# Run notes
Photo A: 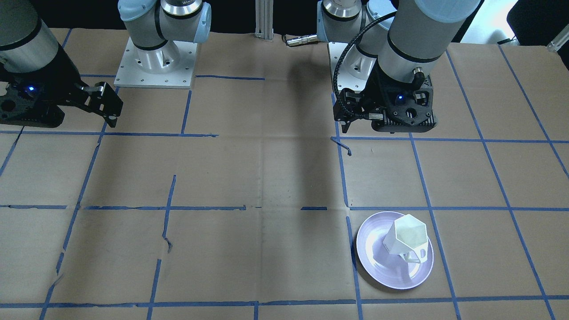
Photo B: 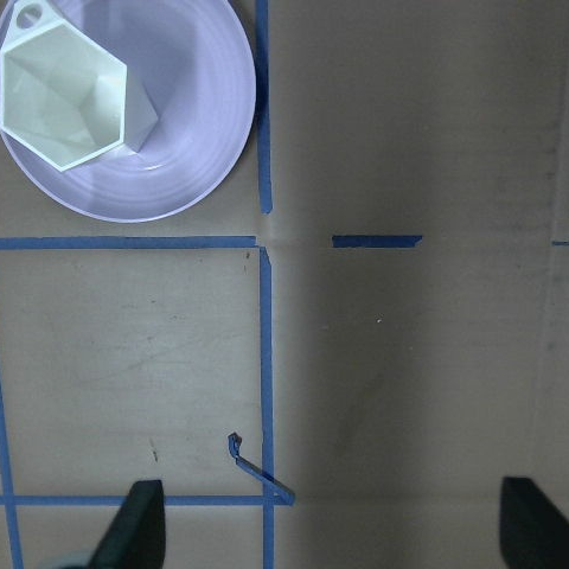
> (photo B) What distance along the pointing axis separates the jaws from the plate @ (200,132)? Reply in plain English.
Moving straight along its axis, the tool tip reaches the level of the plate @ (200,132) after 11.4 inches.
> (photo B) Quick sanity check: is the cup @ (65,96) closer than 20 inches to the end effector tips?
yes
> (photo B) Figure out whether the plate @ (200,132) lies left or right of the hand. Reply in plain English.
To center on the plate @ (200,132), the arm must translate left.
